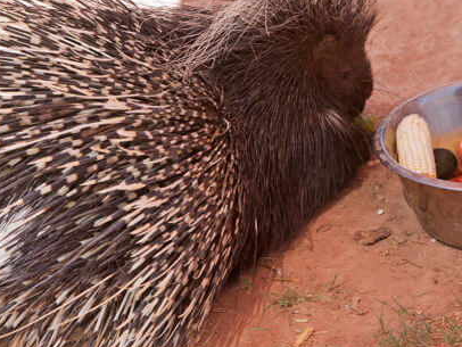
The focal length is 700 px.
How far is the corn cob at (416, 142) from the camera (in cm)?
221.5
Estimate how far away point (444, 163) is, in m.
2.268
